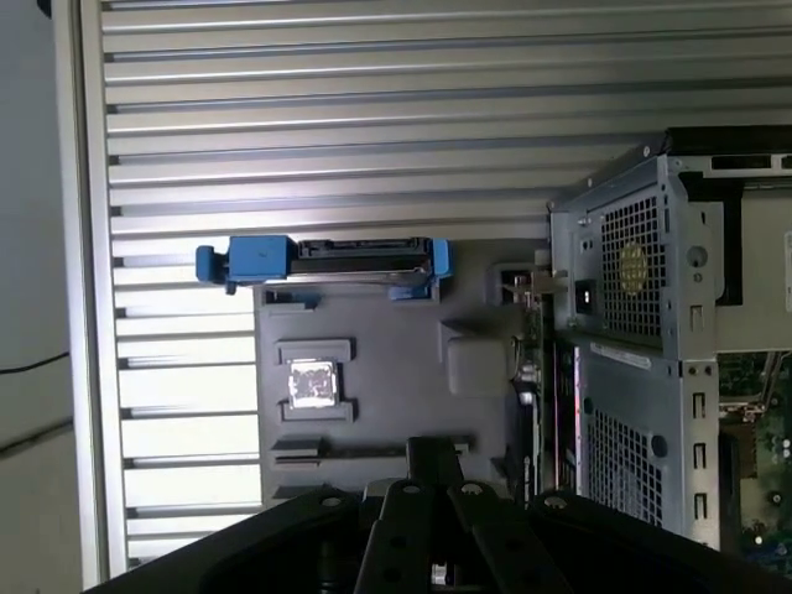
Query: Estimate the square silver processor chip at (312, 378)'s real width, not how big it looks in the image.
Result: Looks like 3.5 centimeters.
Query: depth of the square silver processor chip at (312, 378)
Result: Close to 36.1 centimeters.
